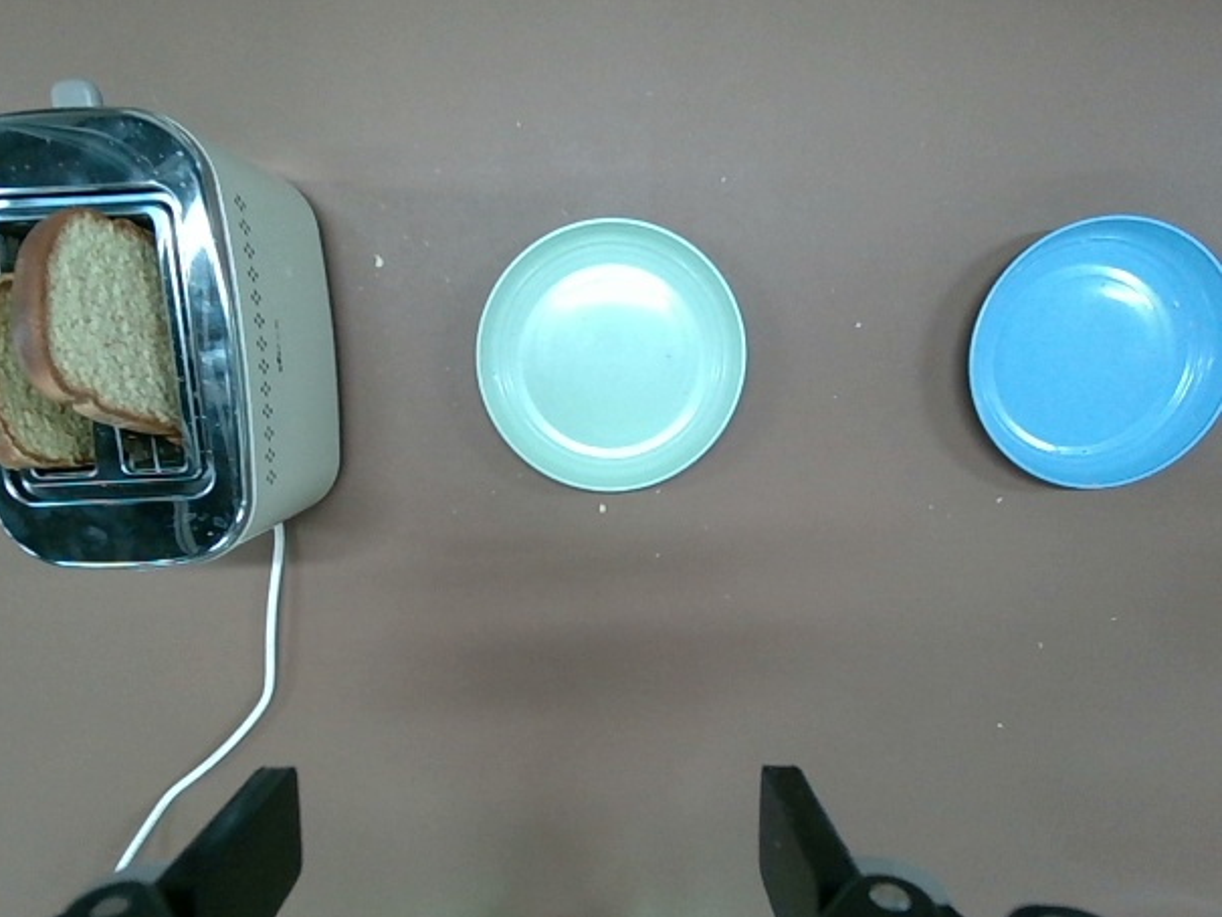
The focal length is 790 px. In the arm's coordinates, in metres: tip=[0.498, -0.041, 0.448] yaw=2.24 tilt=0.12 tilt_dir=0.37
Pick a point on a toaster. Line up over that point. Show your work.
Toaster: at (237, 235)
Going straight down, the gripper lands at: (588, 451)
Error right in the image ≈ -0.190 m
Error up in the image ≈ 0.149 m
Image right, in the arm's axes = (cos(yaw), sin(yaw)) = (cos(2.24), sin(2.24)) = (-0.620, 0.784)
Image up, in the arm's axes = (-sin(yaw), cos(yaw)) = (-0.784, -0.620)
Move = error right × image right + error up × image up = -0.190 × (-0.620, 0.784) + 0.149 × (-0.784, -0.620) = (0.001, -0.241) m
New position = tip + move = (0.498, -0.041) + (0.001, -0.241) = (0.499, -0.282) m
Length of the move = √(0.001² + (-0.241)²) = 0.241 m
Lined up before moving (within 0.02 m)? 0.241 ≥ 0.02, so no
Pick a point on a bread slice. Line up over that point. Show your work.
Bread slice: at (21, 427)
Going straight down, the gripper lands at: (588, 451)
Error right in the image ≈ -0.292 m
Error up in the image ≈ 0.050 m
Image right, in the arm's axes = (cos(yaw), sin(yaw)) = (cos(2.24), sin(2.24)) = (-0.620, 0.784)
Image up, in the arm's axes = (-sin(yaw), cos(yaw)) = (-0.784, -0.620)
Move = error right × image right + error up × image up = -0.292 × (-0.620, 0.784) + 0.050 × (-0.784, -0.620) = (0.142, -0.260) m
New position = tip + move = (0.498, -0.041) + (0.142, -0.260) = (0.640, -0.301) m
Length of the move = √(0.142² + (-0.260)²) = 0.296 m
Lined up before moving (within 0.02 m)? 0.296 ≥ 0.02, so no
